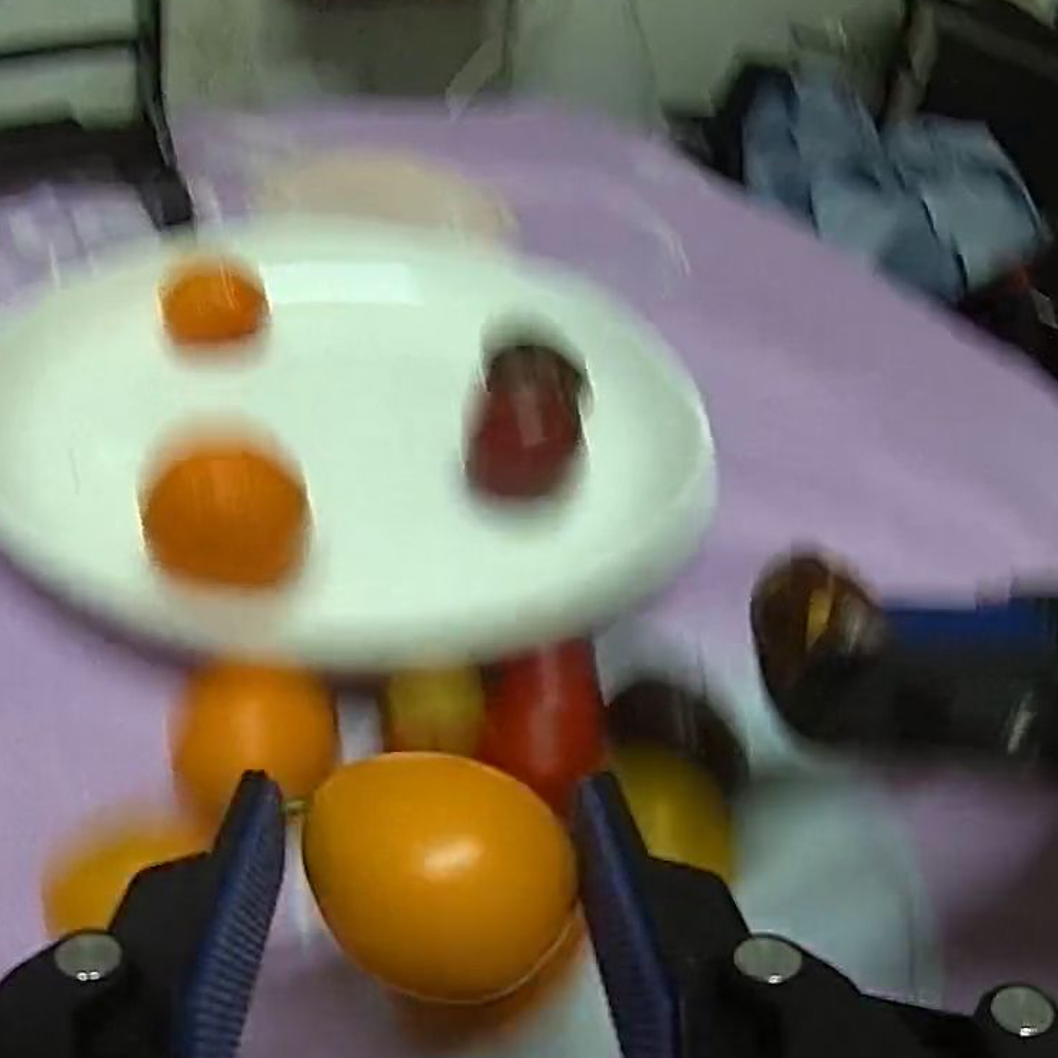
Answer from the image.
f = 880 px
Query: Quick check: how far is the orange fruit near (439, 877) from the white plate near (26, 459)?
Result: I get 22.1 centimetres.
Query: Does the orange fruit near (439, 877) measure wider than 2 centimetres across?
Result: yep
Query: How far back from the lens is the white plate near (26, 459)?
Result: Depth: 26.3 centimetres.
Query: Please report the distance between the lens and the orange fruit near (439, 877).
Result: Approximately 10.0 centimetres.
